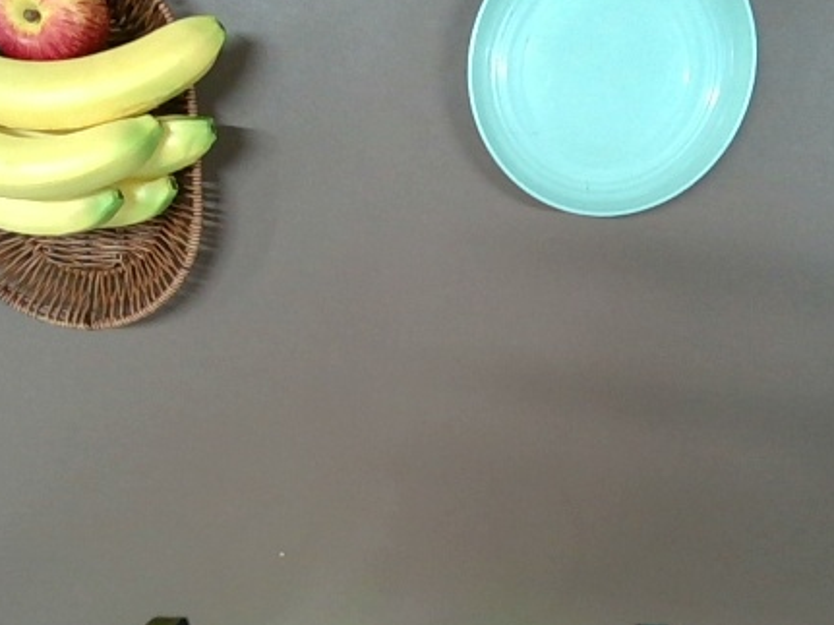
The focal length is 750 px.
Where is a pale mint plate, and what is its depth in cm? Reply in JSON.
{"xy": [612, 57], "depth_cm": 53.0}
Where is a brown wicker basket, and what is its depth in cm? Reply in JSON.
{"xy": [91, 279], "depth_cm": 58.7}
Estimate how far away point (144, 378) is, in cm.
63.1
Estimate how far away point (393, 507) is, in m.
0.67
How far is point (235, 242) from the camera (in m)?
0.59
